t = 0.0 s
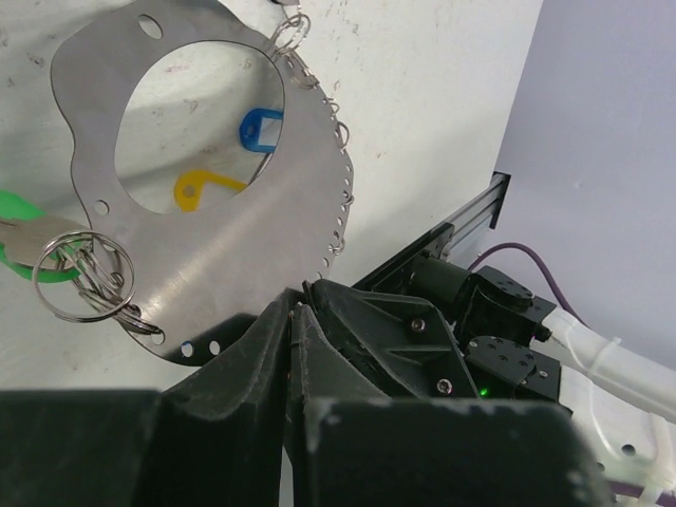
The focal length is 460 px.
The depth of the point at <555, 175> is 0.676 meters.
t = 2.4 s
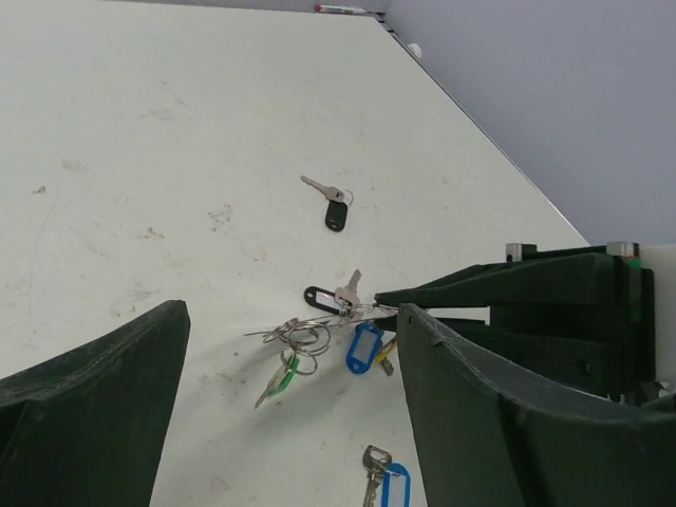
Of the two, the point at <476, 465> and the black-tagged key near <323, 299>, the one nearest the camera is the point at <476, 465>.
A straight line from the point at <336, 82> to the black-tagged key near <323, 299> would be 0.377 meters long.
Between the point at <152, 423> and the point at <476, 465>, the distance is 0.079 meters.
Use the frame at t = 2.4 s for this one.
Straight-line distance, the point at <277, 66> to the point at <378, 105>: 0.157 meters.
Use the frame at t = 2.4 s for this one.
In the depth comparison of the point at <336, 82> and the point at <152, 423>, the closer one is the point at <152, 423>.
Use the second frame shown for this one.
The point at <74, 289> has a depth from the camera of 0.326 meters.
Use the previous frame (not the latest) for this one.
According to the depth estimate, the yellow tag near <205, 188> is 0.221 meters from the camera.
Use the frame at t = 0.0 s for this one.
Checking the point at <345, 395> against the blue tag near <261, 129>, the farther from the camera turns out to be the blue tag near <261, 129>.
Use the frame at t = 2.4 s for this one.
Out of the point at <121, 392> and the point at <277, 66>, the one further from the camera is the point at <277, 66>.
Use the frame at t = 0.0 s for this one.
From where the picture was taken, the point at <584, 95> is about 0.620 meters away.
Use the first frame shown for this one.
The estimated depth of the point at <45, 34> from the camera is 0.140 meters.
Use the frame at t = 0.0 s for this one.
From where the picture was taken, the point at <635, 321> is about 0.683 meters away.
